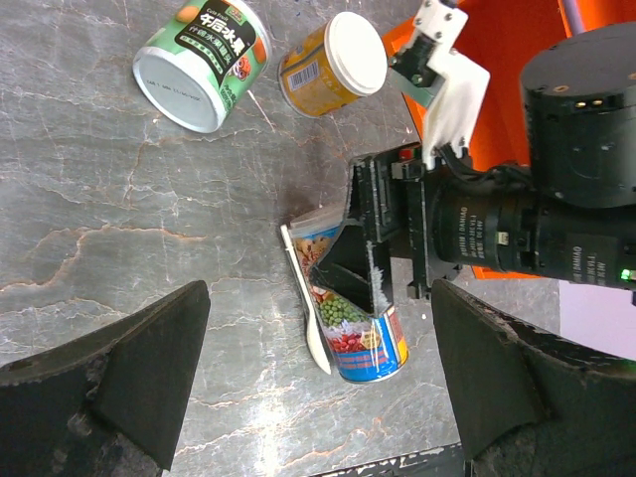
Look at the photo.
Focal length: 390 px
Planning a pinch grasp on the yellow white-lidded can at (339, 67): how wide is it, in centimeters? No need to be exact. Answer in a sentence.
The real-world width of the yellow white-lidded can at (339, 67) is close to 6 cm.
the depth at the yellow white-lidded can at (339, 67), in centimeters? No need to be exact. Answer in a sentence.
Seen from the camera, the yellow white-lidded can at (339, 67) lies at a depth of 30 cm.
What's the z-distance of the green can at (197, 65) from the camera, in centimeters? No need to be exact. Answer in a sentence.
Measured from the camera, the green can at (197, 65) is 23 cm away.
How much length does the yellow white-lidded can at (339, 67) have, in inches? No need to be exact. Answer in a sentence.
End to end, the yellow white-lidded can at (339, 67) spans about 4 in.
